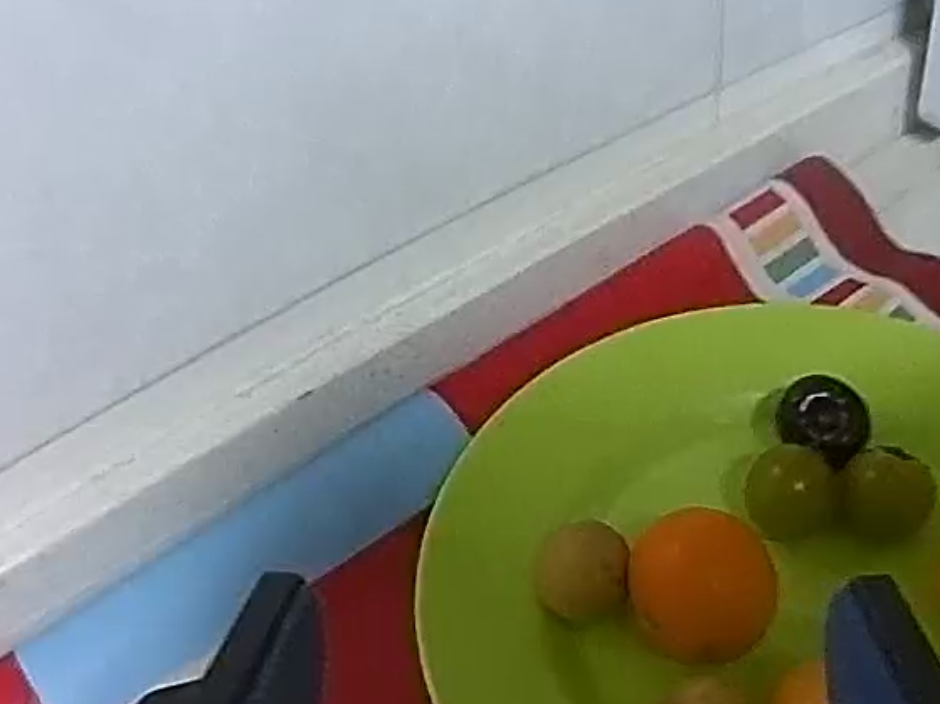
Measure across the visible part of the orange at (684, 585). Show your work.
Real size ≈ 3.8 cm
Edges: (628, 585), (777, 585)
Apparent size = 777 - 628 = 149 px
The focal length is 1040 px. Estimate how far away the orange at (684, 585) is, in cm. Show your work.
Distance from the camera = focal length * real size / apparent size = 1040 * 3.8 / 149 = 26.5 cm
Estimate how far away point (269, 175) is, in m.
0.277
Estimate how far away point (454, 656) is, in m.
0.261
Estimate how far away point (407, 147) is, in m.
0.309
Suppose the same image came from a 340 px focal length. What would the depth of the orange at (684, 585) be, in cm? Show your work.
Distance from the camera = focal length * real size / apparent size = 340 * 3.8 / 149 = 8.7 cm
